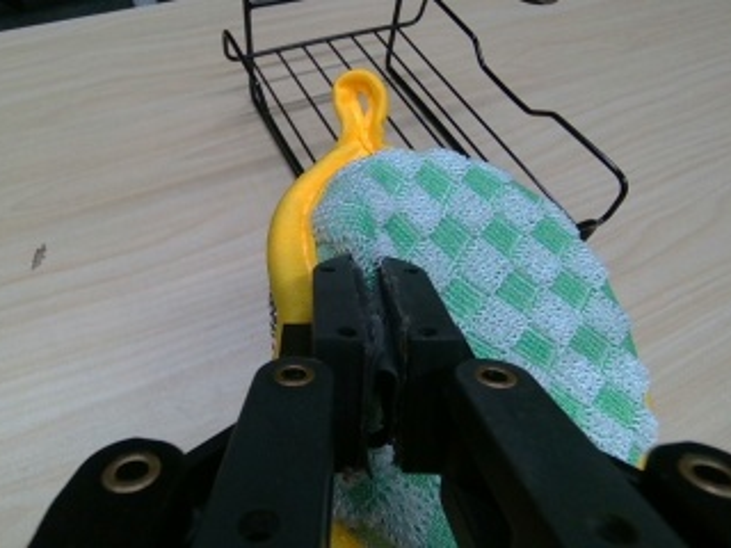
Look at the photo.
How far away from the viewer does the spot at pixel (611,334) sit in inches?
The depth of the spot at pixel (611,334) is 5.6 in.
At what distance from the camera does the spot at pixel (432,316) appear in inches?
The spot at pixel (432,316) has a depth from the camera of 3.5 in.
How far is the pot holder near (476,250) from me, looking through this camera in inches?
The camera's distance to the pot holder near (476,250) comes out to 5.9 in.
